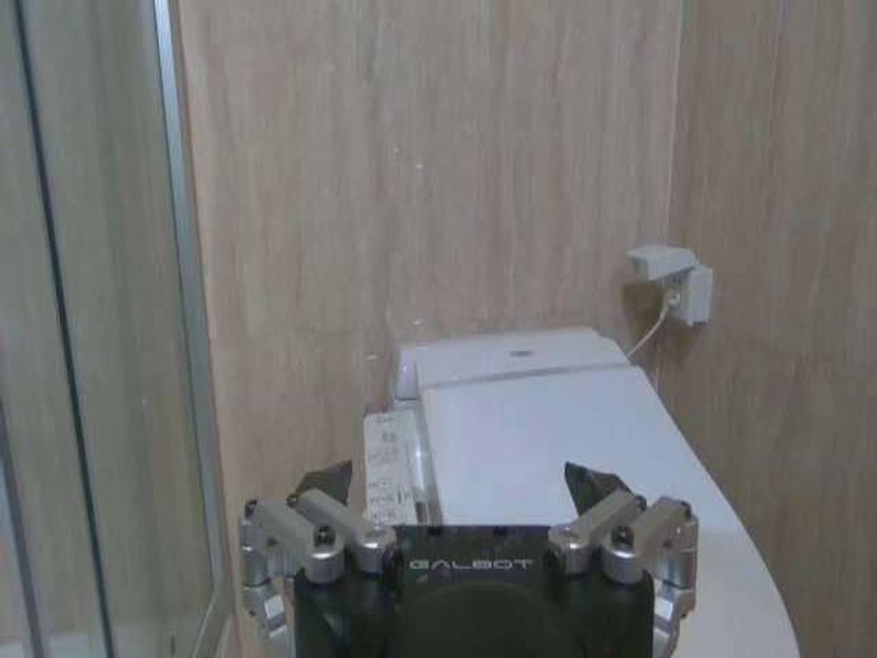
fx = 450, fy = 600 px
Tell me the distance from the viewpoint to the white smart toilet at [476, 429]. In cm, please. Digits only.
65.3
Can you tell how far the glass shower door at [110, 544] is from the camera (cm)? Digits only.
59.7
